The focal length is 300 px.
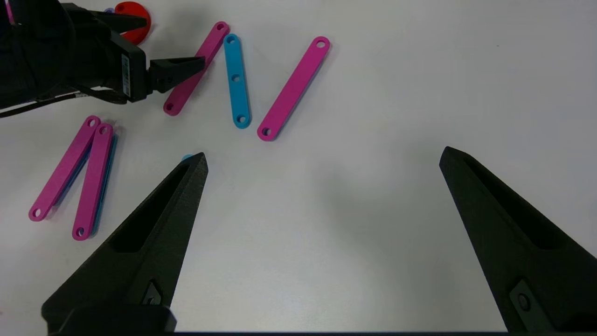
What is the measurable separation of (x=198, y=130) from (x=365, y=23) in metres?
0.22

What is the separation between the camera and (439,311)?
0.835 feet

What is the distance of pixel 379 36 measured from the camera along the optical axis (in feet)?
1.08

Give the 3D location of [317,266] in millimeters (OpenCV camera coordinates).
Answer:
(16, 87, 279)

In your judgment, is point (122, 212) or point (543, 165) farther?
point (122, 212)

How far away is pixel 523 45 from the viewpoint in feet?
1.00

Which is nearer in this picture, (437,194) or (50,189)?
(437,194)

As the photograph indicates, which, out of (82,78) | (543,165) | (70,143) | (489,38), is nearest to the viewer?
(82,78)

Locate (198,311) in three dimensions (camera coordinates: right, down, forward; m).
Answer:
(-0.096, 0.132, 0.284)

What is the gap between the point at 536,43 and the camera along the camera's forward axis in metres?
0.30

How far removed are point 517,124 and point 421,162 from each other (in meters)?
0.10

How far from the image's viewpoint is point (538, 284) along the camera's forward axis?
0.07m

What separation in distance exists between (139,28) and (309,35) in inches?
7.87

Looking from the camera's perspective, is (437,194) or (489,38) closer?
(437,194)

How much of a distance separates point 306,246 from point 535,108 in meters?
0.26

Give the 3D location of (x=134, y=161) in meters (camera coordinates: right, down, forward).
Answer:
(-0.185, -0.012, 0.336)

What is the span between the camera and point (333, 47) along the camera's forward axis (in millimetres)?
335

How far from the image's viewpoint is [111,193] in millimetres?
330

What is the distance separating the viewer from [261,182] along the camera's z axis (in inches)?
12.12

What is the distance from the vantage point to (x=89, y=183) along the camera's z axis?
0.32m

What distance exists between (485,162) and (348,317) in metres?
0.19

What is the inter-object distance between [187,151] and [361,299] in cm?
23.0

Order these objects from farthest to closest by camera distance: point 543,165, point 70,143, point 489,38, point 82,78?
point 70,143
point 489,38
point 543,165
point 82,78
